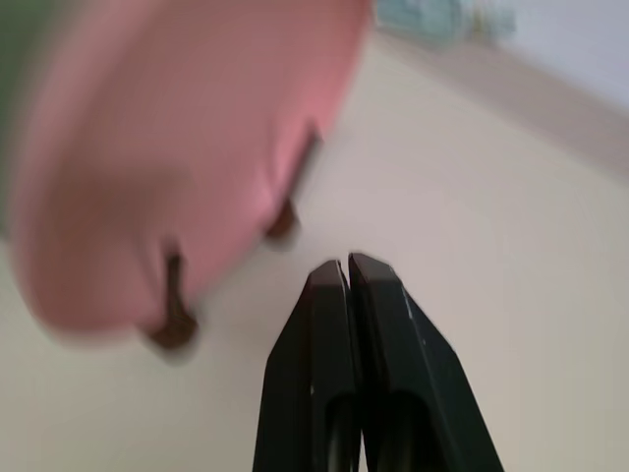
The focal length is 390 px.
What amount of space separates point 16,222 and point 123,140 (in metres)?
0.045

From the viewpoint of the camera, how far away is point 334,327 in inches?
2.63

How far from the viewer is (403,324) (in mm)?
67

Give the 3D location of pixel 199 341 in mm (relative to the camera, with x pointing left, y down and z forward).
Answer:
(62, 60, 217)

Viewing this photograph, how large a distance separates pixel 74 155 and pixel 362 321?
9.0cm

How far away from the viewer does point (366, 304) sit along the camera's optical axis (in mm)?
72

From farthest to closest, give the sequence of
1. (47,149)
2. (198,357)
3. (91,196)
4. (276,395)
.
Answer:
(198,357)
(91,196)
(47,149)
(276,395)

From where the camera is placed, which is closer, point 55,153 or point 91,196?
point 55,153

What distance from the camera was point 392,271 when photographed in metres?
0.079

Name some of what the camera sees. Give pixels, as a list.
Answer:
- pink plate (177,167)

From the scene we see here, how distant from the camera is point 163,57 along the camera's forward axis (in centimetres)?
12.8

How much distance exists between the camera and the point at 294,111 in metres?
0.237

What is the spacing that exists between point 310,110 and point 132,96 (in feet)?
0.482

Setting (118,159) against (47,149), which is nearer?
(47,149)

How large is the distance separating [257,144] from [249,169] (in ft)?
0.050

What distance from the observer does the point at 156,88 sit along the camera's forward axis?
0.131 m

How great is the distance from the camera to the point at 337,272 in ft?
0.273

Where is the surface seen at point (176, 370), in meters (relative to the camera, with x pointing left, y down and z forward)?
(0.071, 0.072, 0.207)
